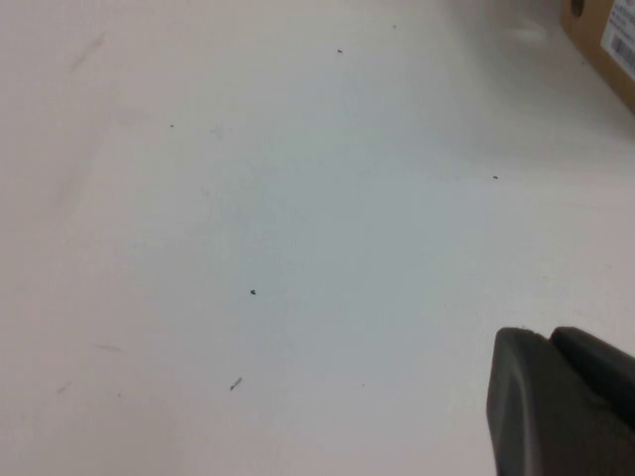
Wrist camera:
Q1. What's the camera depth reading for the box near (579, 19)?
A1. Maybe 48.4 cm.

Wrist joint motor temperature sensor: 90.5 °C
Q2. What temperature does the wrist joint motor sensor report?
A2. 90.5 °C

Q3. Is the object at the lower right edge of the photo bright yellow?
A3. No, the object at the lower right edge is dark grey or black.

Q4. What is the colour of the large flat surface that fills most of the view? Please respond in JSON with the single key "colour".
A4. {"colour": "white"}

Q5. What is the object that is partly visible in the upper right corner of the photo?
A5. It appears to be a brown cardboard box with a white label.

